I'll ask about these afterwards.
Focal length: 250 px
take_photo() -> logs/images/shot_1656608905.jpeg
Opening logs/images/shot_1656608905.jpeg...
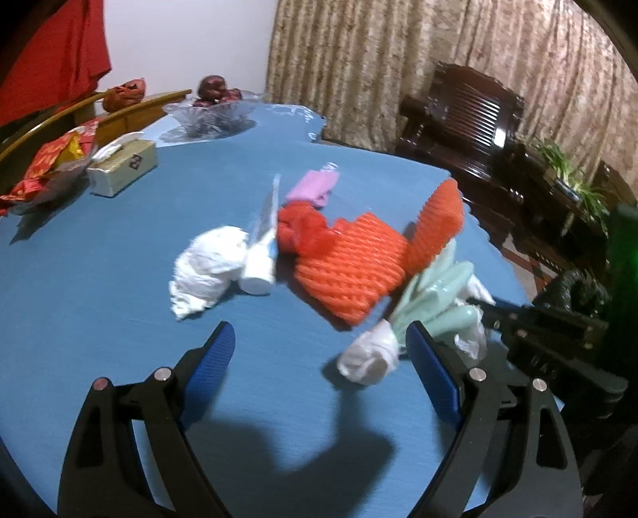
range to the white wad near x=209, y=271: 6.2 inches
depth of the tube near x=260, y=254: 7.5 inches
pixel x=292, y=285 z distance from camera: 8.1 inches
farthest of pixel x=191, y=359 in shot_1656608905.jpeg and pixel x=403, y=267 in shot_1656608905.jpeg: pixel x=403, y=267 in shot_1656608905.jpeg
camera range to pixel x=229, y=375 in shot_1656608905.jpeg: 5.7 inches
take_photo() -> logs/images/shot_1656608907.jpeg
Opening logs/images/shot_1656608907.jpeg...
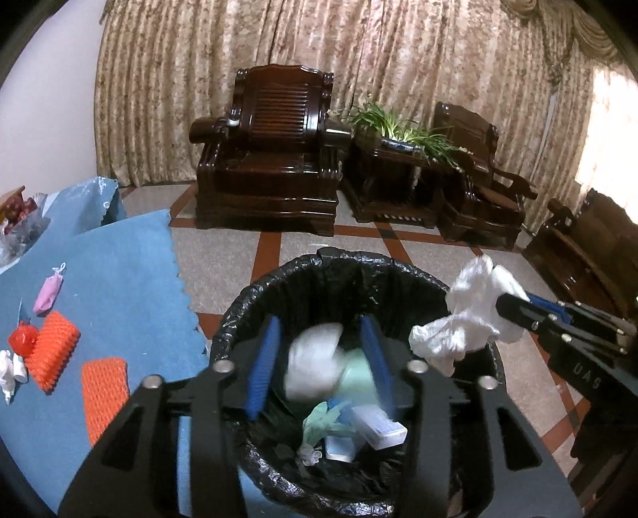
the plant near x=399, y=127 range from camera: 55.8 inches
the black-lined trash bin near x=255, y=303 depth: 10.7 inches
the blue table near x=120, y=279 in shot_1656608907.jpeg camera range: 11.5 inches
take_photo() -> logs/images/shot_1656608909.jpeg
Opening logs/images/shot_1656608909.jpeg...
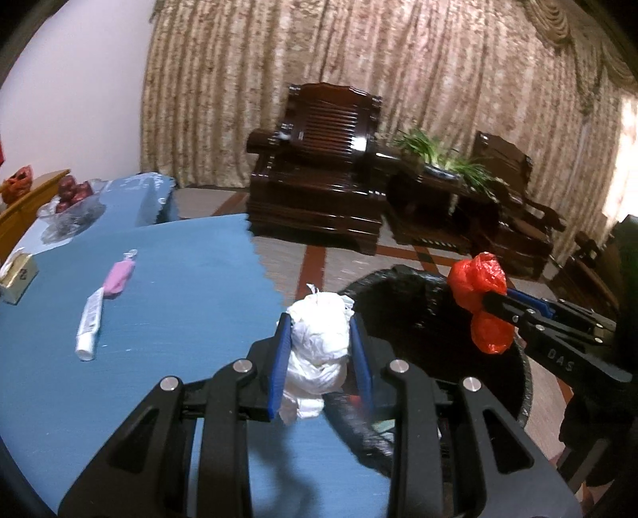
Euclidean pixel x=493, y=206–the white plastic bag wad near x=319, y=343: 71.8 inches
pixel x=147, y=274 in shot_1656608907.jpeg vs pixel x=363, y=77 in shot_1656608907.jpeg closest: pixel x=147, y=274 in shot_1656608907.jpeg
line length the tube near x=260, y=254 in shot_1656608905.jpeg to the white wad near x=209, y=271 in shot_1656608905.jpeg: 1.8 inches
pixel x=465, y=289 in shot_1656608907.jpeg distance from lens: 6.7 inches
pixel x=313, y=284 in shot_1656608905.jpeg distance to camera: 7.2 inches
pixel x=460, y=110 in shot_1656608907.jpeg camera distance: 63.4 inches
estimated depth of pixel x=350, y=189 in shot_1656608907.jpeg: 68.5 inches
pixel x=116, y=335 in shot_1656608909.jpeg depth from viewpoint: 9.6 inches
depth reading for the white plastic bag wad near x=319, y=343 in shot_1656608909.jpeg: 4.2 inches
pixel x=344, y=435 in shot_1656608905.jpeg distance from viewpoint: 4.9 inches
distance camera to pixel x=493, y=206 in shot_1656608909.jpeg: 54.8 inches
